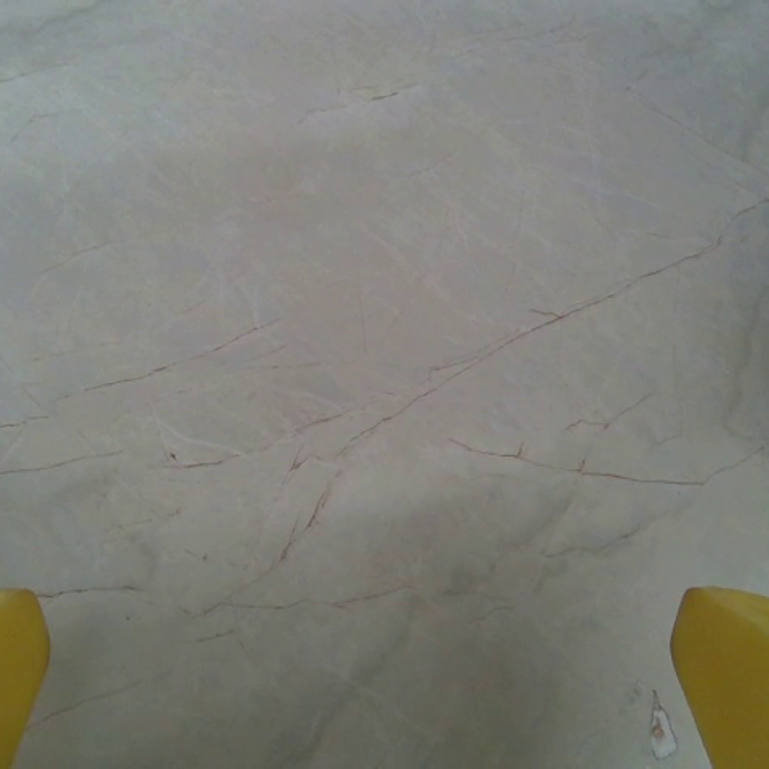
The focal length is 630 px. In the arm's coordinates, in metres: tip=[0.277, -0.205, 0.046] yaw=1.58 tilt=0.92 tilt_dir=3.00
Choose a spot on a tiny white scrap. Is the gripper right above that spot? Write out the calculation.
Tiny white scrap: pixel (664, 740)
Going straight down, the gripper lands at: (329, 639)
Error right in the picture ≈ 0.066 m
Error up in the picture ≈ -0.019 m
Picture right, in the arm's axes = (cos(yaw), sin(yaw)) = (cos(1.58), sin(1.58)) = (-0.009, 1.000)
Picture up, in the arm's axes = (-sin(yaw), cos(yaw)) = (-1.000, -0.009)
Move = error right × picture right + error up × picture up = 0.066 × (-0.009, 1.000) + (-0.019) × (-1.000, -0.009) = (0.018, 0.066) m
Target = tip + move = (0.277, -0.205) + (0.018, 0.066) = (0.295, -0.139) m
Length of the move = √(0.018² + 0.066²) = 0.068 m
Lined up (within 0.02 m)? 0.068 ≥ 0.02, so no
